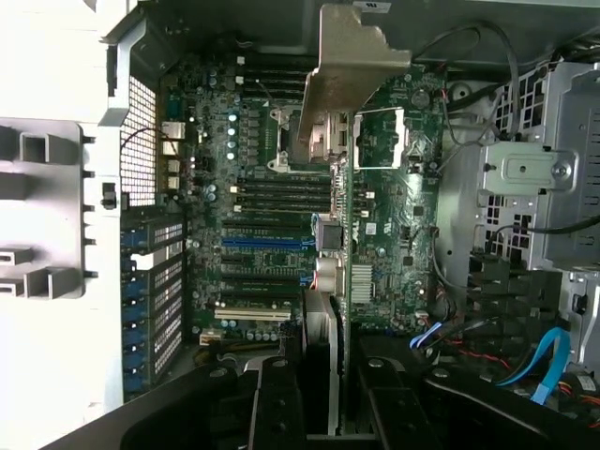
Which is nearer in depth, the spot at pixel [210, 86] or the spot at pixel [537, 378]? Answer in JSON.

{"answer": "spot at pixel [537, 378]"}

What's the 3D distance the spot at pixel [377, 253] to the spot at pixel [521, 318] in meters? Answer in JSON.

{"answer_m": 0.155}

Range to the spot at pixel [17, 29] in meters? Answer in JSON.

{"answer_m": 0.412}

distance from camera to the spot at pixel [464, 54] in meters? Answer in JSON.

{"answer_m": 0.374}

